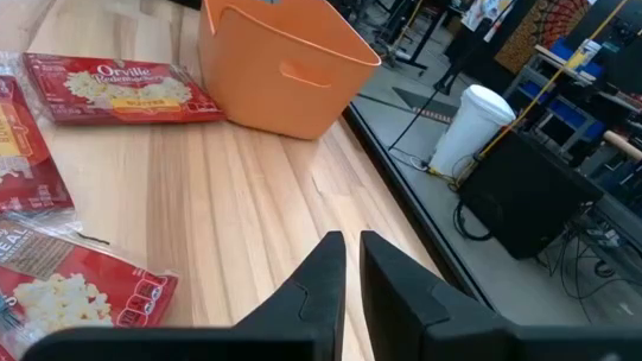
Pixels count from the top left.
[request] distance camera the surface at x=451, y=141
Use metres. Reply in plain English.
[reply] Close to 2.79 metres.
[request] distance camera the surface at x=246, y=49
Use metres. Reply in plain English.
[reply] Close to 0.37 metres.
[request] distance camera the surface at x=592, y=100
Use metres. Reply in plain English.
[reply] Close to 2.63 metres.
